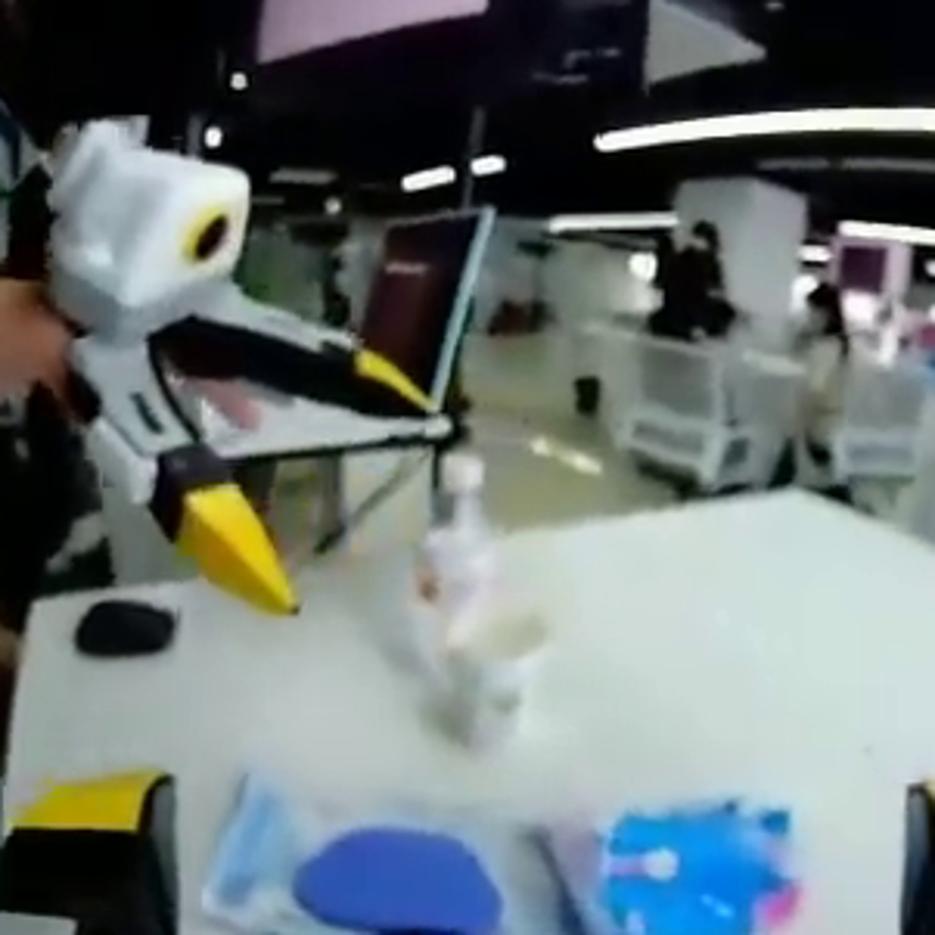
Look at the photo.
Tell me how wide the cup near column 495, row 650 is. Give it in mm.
58
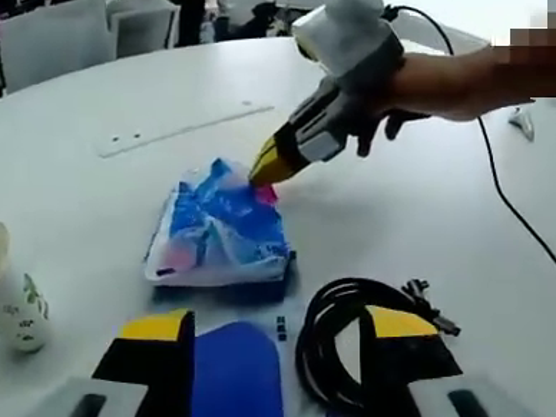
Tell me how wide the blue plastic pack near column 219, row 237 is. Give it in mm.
99
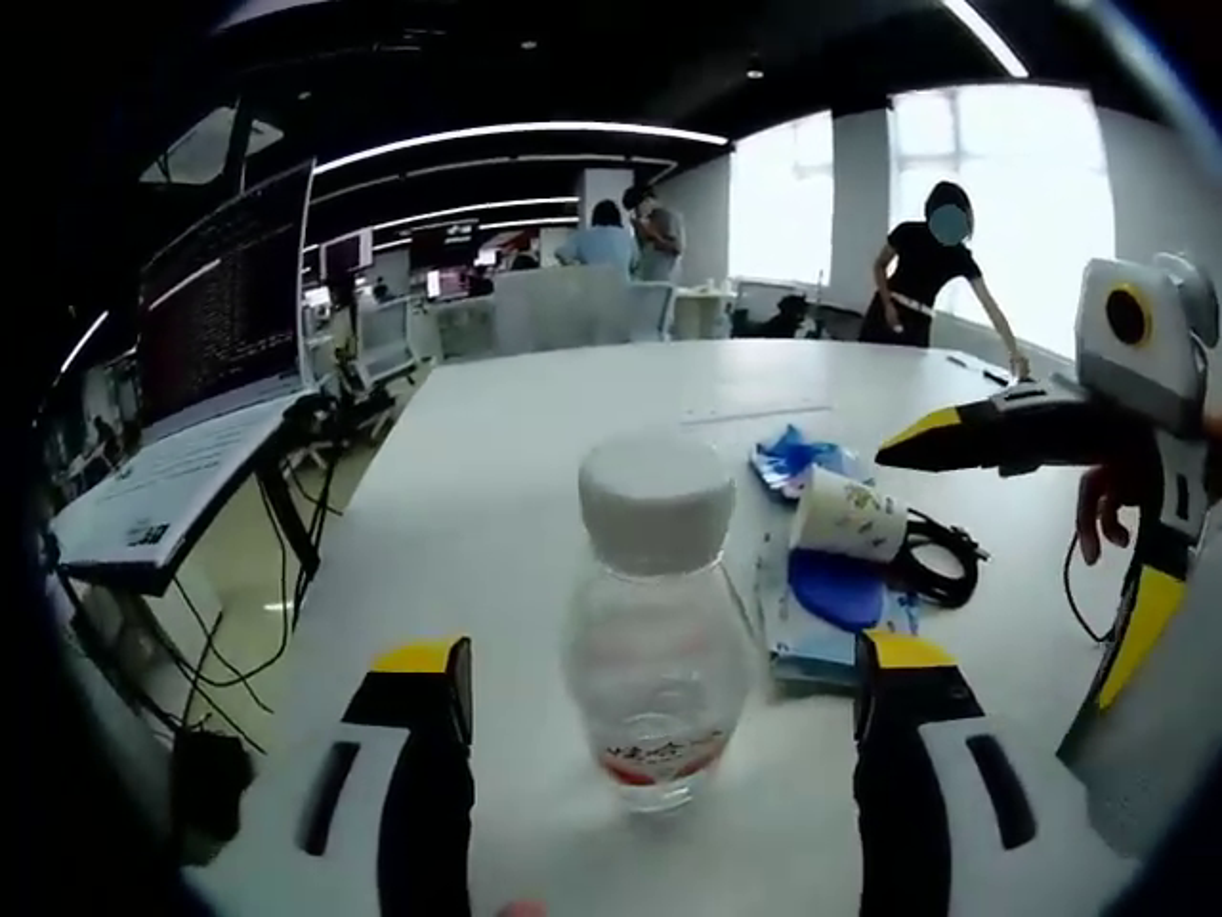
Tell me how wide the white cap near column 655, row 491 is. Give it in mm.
28
